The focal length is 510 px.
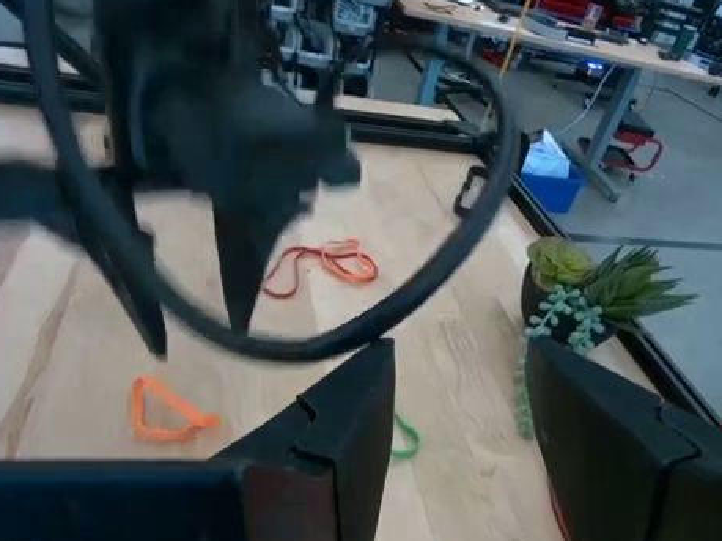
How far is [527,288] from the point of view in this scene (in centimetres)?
45.2

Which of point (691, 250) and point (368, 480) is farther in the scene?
point (691, 250)

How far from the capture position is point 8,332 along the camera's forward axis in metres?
0.374

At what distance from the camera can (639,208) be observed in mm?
2723

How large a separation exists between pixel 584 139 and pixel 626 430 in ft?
11.570

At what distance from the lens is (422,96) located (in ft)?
9.111

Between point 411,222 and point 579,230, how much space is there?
2.093 metres

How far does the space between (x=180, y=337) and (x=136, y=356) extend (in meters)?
0.033

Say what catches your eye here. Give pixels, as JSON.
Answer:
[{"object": "red-orange band", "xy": [327, 261]}]

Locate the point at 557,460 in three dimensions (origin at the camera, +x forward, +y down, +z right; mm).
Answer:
(86, 33, 35)

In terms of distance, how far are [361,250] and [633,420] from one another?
46.3 cm

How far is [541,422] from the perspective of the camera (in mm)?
93

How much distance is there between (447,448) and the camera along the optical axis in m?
0.354

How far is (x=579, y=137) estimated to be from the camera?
3.184m

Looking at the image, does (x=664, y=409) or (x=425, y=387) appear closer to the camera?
(x=664, y=409)

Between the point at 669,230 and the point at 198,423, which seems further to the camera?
the point at 669,230

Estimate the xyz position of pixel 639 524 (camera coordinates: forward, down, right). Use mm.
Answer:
(61, 32, 35)

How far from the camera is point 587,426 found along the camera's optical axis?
7.4 cm
